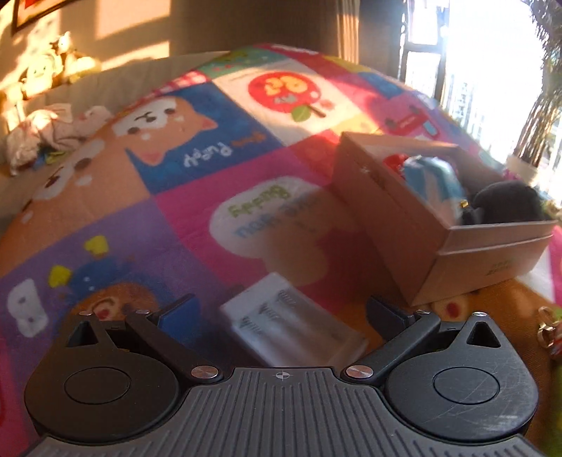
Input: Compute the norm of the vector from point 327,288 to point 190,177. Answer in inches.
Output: 7.1 inches
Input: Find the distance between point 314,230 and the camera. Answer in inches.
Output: 9.4 inches
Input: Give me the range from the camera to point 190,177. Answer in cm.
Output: 26.3 centimetres
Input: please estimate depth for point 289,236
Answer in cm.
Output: 22.9 centimetres
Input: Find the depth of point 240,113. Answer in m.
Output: 0.357 metres
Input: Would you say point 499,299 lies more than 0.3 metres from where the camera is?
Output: nope
